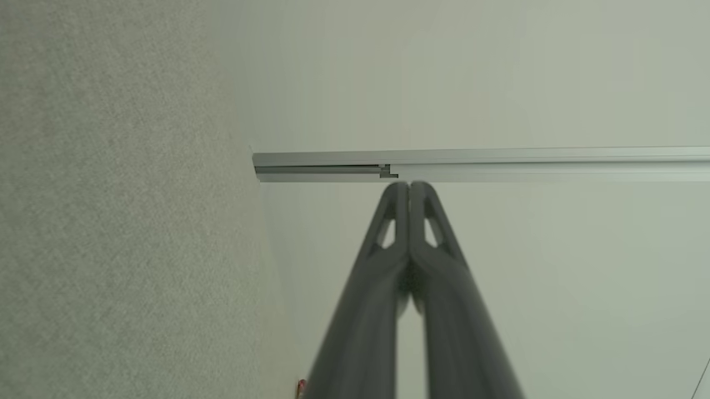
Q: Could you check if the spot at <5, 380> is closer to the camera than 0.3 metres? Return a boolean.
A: true
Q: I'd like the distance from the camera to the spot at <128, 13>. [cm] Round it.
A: Looks like 24 centimetres.
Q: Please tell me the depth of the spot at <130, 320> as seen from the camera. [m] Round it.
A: Depth: 0.25 metres.
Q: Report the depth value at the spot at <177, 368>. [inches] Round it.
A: 12 inches from the camera.
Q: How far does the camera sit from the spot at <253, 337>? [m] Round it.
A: Estimated at 0.43 metres.
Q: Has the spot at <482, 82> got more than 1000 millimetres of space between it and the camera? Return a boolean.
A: false
